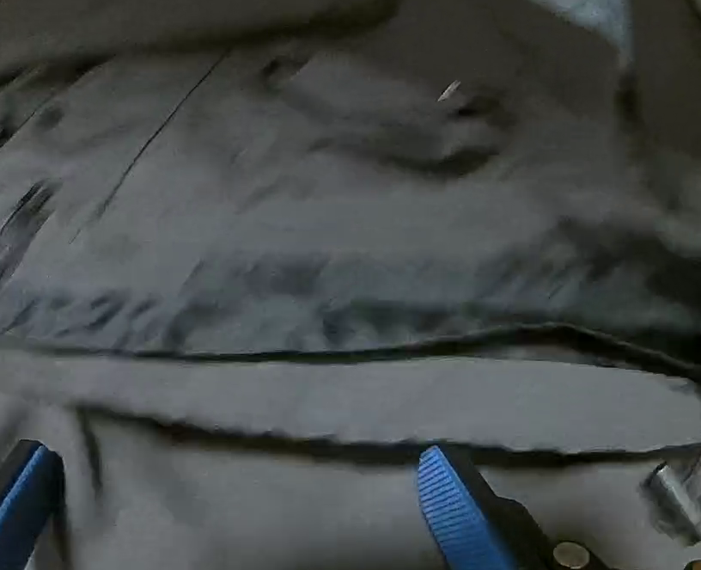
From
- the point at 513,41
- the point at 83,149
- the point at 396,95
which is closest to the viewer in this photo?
the point at 83,149

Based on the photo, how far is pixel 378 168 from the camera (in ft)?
0.770

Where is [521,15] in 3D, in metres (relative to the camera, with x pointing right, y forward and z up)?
(0.133, 0.333, 0.191)

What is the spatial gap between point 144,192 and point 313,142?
0.083 metres

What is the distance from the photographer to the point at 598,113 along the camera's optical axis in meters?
0.275

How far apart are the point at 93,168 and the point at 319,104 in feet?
0.397

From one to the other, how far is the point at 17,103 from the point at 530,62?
327 millimetres

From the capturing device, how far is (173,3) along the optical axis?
0.307m

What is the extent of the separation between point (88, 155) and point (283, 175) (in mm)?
100

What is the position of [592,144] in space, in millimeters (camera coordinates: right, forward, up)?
(133, 256, 74)

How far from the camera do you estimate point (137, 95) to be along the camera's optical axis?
0.269 m

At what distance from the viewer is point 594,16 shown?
401 millimetres

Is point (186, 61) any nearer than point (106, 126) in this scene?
No

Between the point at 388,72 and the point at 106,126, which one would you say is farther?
the point at 388,72

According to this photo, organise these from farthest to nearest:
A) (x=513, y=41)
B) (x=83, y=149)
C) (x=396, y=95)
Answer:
1. (x=513, y=41)
2. (x=396, y=95)
3. (x=83, y=149)

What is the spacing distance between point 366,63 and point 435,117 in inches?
3.07

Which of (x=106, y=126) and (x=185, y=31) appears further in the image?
(x=185, y=31)

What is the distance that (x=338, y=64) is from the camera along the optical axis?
0.299m

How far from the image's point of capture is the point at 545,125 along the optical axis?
0.278m

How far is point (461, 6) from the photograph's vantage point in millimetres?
338

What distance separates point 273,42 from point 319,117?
3.68 inches

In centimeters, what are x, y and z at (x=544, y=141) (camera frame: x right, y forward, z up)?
(10.7, 26.5, 7.6)

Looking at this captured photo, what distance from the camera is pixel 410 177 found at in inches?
9.19
